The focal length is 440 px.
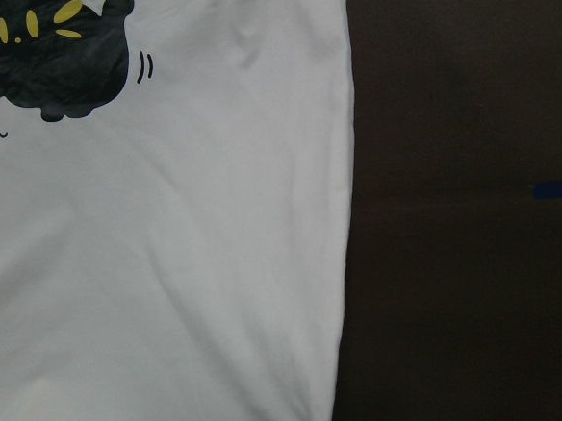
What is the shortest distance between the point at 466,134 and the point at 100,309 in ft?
0.86

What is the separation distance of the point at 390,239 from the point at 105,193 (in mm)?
198

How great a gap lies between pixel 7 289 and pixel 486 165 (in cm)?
33.3

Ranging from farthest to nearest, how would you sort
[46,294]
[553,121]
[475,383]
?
[46,294], [475,383], [553,121]

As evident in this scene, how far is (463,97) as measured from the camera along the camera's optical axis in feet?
0.88

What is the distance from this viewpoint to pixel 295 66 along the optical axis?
11.20 inches

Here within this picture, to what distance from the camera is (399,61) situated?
0.27 metres

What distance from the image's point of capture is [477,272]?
11.00 inches

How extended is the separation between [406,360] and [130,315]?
0.19 meters

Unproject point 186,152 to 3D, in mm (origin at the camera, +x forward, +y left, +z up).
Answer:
(298, 64, 39)

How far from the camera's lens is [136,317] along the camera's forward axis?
11.53 inches

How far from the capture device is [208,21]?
29.7 centimetres

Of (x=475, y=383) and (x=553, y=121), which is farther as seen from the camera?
(x=475, y=383)

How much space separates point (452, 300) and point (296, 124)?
0.493 ft

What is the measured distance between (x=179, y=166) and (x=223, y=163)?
1.26 inches

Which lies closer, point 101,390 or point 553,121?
point 553,121

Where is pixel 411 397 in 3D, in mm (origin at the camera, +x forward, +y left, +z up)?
(297, -87, -125)

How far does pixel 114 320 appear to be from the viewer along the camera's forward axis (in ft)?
0.97

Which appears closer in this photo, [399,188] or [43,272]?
[399,188]

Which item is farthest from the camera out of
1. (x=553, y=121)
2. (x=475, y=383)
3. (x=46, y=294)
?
(x=46, y=294)

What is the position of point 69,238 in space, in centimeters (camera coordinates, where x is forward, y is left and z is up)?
(31.3, 14.8, -2.0)

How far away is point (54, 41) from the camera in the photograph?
0.33 m

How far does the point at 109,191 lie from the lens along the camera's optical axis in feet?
1.02
